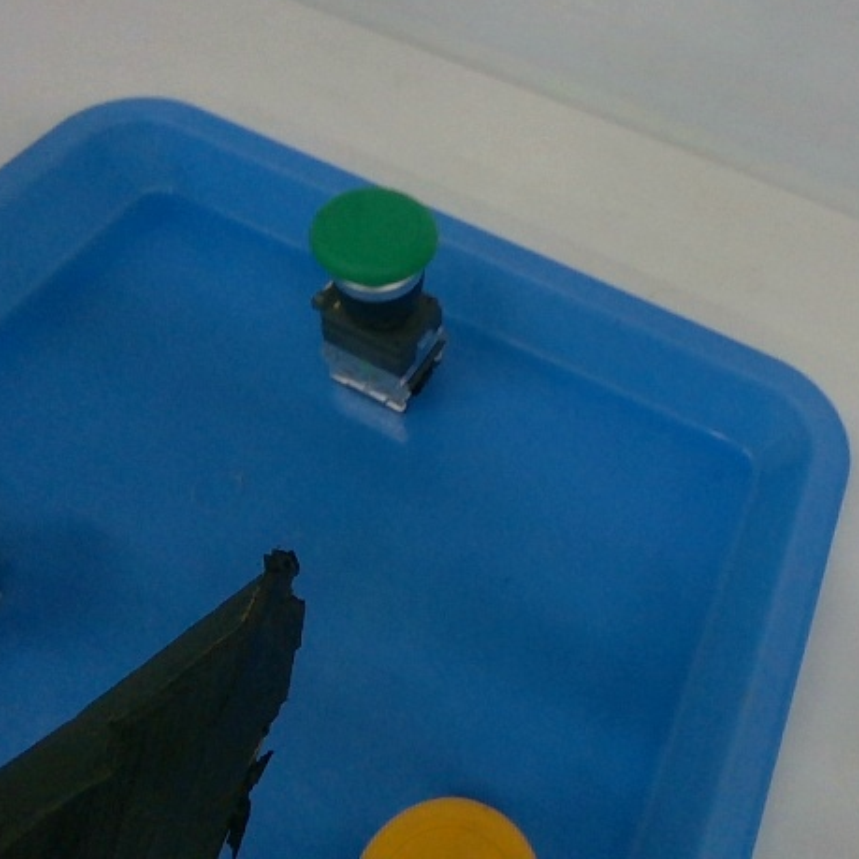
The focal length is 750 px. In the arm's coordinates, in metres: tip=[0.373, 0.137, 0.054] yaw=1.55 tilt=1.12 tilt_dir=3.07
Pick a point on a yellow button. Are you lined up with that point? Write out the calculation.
Yellow button: at (448, 826)
Going straight down, the gripper lands at: (516, 778)
Error right in the picture ≈ -0.019 m
Error up in the picture ≈ -0.015 m
Picture right, in the arm's axes = (cos(yaw), sin(yaw)) = (cos(1.55), sin(1.55)) = (0.021, 1.000)
Picture up, in the arm's axes = (-sin(yaw), cos(yaw)) = (-1.000, 0.021)
Move = error right · picture right + error up · picture up = -0.019 · (0.021, 1.000) + (-0.015) · (-1.000, 0.021) = (0.015, -0.019) m
Goal = tip + move = (0.373, 0.137) + (0.015, -0.019) = (0.388, 0.118) m
Length of the move = √(0.015² + (-0.019)²) = 0.024 m
Lined up (within 0.02 m)? 0.024 ≥ 0.02, so no
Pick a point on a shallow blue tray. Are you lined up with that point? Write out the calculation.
Shallow blue tray: at (566, 560)
Going straight down, the gripper lands at: (516, 778)
Error right in the picture ≈ 0.015 m
Error up in the picture ≈ 0.070 m
Picture right, in the arm's axes = (cos(yaw), sin(yaw)) = (cos(1.55), sin(1.55)) = (0.021, 1.000)
Picture up, in the arm's axes = (-sin(yaw), cos(yaw)) = (-1.000, 0.021)
Move = error right · picture right + error up · picture up = 0.015 · (0.021, 1.000) + 0.070 · (-1.000, 0.021) = (-0.070, 0.016) m
Goal = tip + move = (0.373, 0.137) + (-0.070, 0.016) = (0.303, 0.153) m
Length of the move = √((-0.070)² + 0.016²) = 0.072 m
Lined up (within 0.02 m)? 0.072 ≥ 0.02, so no
